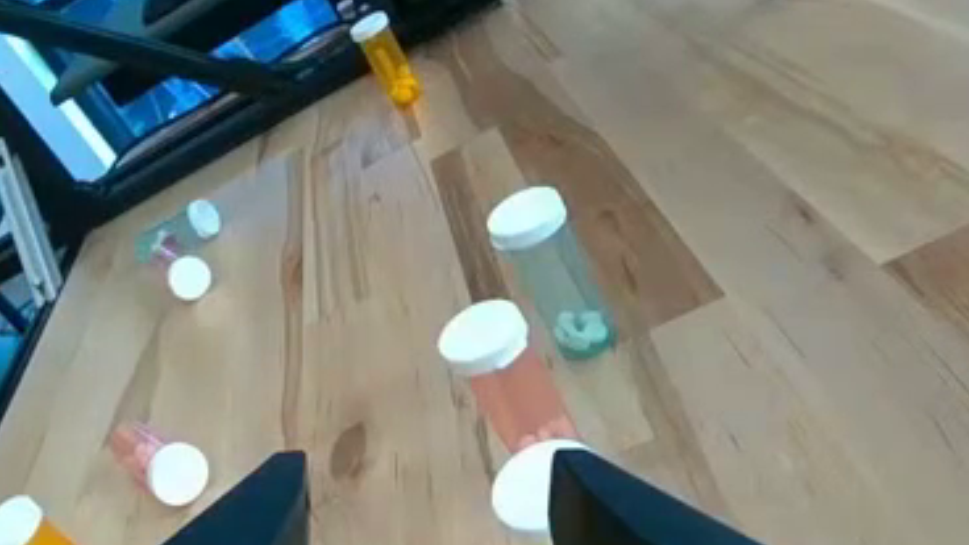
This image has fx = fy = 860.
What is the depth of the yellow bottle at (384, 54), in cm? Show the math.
True span ≈ 6.5 cm
Edges: (366, 17), (409, 104)
Span in the image = √((409 - 366)² + (104 - 17)²) = 97 px
Distance from the camera = focal length × true span / span in the image = 860 × 6.5 / 97 = 57.6 cm
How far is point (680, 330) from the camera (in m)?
0.30
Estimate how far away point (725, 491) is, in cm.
24.2
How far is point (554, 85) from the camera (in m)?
0.50
